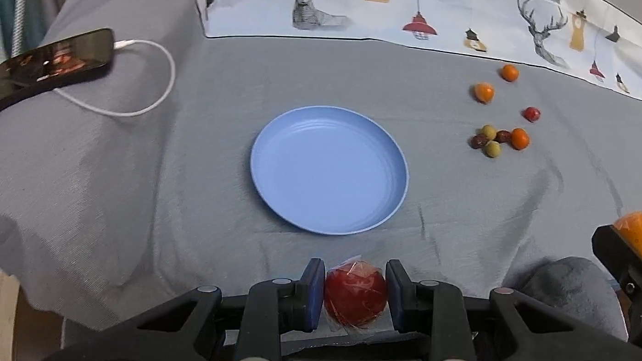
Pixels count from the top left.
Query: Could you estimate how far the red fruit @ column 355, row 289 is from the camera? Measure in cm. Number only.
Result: 14
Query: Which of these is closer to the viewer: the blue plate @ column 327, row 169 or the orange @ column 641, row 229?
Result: orange
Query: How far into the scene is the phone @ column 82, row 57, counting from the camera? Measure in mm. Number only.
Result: 247
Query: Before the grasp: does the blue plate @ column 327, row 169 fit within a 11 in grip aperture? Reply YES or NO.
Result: YES
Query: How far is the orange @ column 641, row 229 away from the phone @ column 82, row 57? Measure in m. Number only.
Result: 0.47
